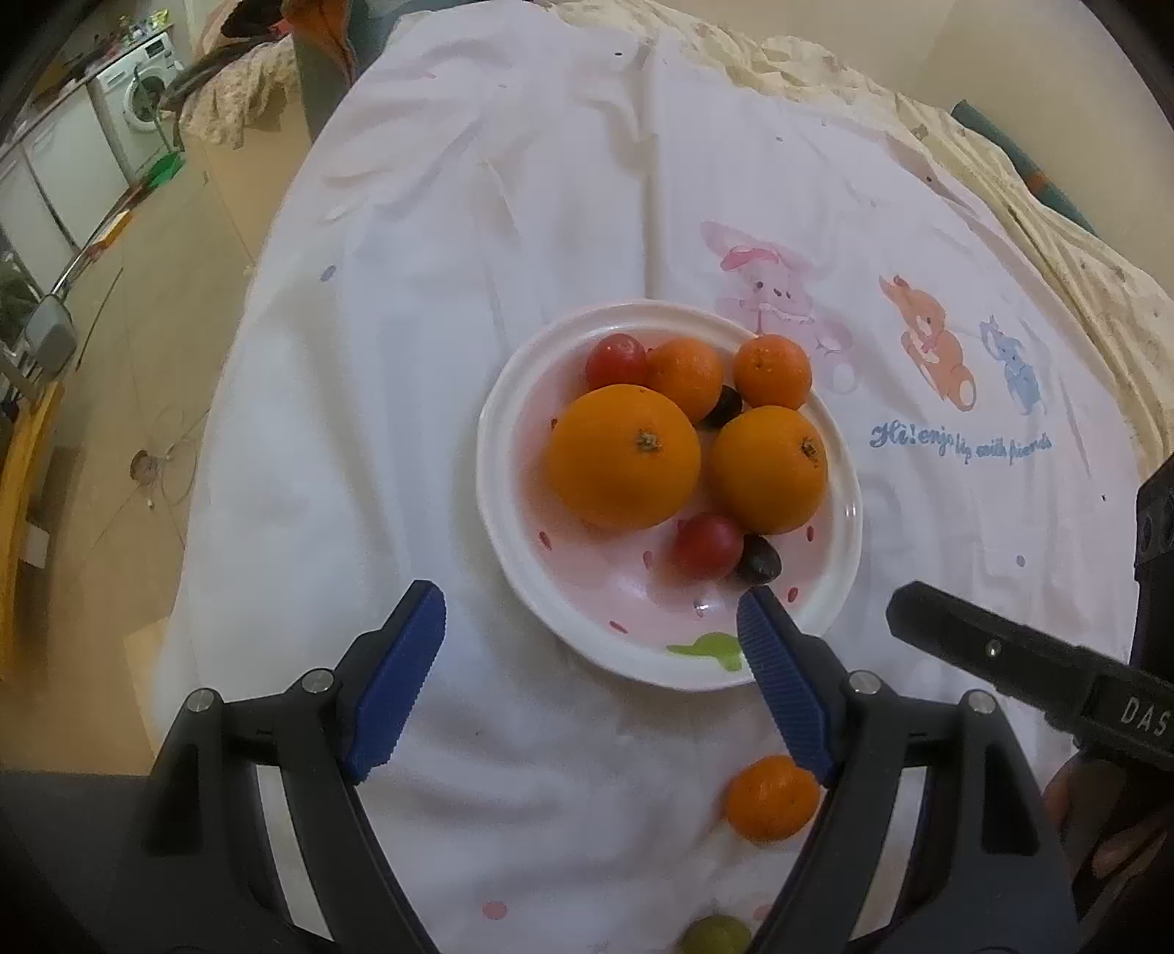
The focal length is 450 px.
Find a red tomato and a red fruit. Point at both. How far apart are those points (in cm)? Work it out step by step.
Red tomato: at (617, 359), depth ~ 20.4 cm
Red fruit: at (706, 548), depth ~ 19.0 cm
Offset in the image plane ~ 9.3 cm
Depth offset = 20.4 - 19.0 = 1.4 cm
Total distance = sqrt(offset in the image plane**2 + depth offset**2) = sqrt(9.3**2 + 1.4**2) = 9.4 cm
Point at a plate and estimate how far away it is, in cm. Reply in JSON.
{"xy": [596, 588], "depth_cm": 19.1}
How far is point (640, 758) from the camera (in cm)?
16.4
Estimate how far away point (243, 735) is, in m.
0.053
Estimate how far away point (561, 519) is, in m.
0.199
